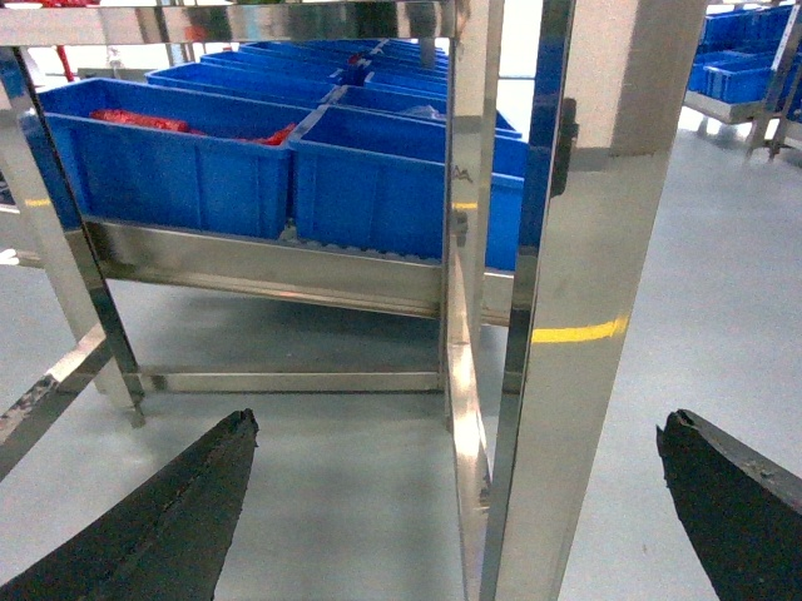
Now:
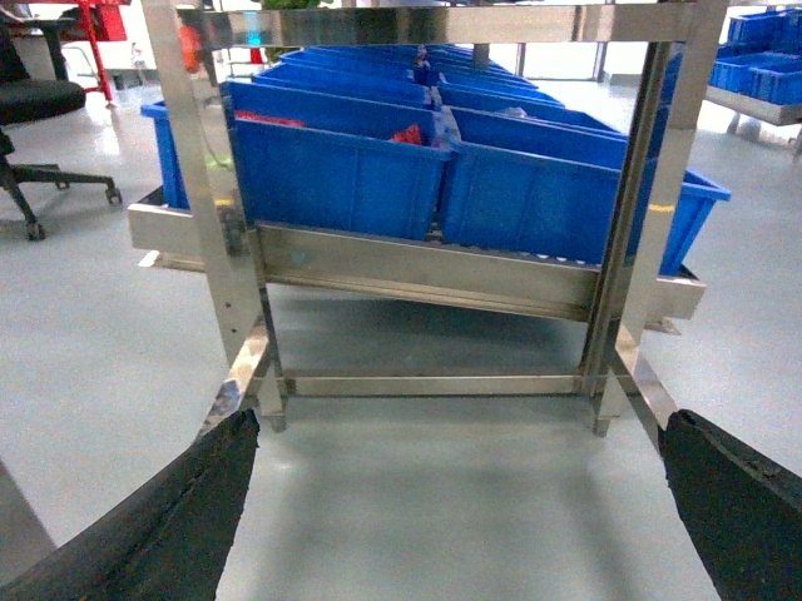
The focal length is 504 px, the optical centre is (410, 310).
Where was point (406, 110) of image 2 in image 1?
[290, 110]
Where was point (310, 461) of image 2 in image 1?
[161, 456]
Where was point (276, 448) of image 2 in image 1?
[128, 443]
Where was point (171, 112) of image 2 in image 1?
out of view
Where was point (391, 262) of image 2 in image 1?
[240, 259]
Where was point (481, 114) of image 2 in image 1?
[362, 113]
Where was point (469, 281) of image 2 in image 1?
[320, 278]
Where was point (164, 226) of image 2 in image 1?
[8, 223]
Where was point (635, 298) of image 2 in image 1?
[460, 295]
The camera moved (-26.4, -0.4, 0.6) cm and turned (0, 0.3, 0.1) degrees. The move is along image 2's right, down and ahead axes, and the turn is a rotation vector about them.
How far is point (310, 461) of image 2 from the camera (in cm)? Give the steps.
Same point in image 1: (161, 456)
Lens distortion: small
With the camera's turn undone = (161, 456) rotated by (0, -0.3, -0.1) degrees = (158, 457)
Parallax in x = 158 - 310 = -152 px
Pixels from centre = 158 - 410 = -252 px
Depth = (focal length * move right - pixels from centre * move ahead) / parallax = (504 * (-26.4) - (-252) * 0.6) / (-152) = (-13305.6 - (-151.2)) / (-152) = -13154.4 / (-152) = 86.5 cm
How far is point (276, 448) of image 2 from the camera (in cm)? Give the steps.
Same point in image 1: (128, 443)
Lens distortion: small
With the camera's turn undone = (128, 443) rotated by (0, -0.3, -0.1) degrees = (125, 444)
Parallax in x = 125 - 276 = -151 px
Pixels from centre = 125 - 410 = -285 px
Depth = (focal length * move right - pixels from centre * move ahead) / parallax = (504 * (-26.4) - (-285) * 0.6) / (-151) = (-13305.6 - (-171)) / (-151) = -13134.6 / (-151) = 87.0 cm
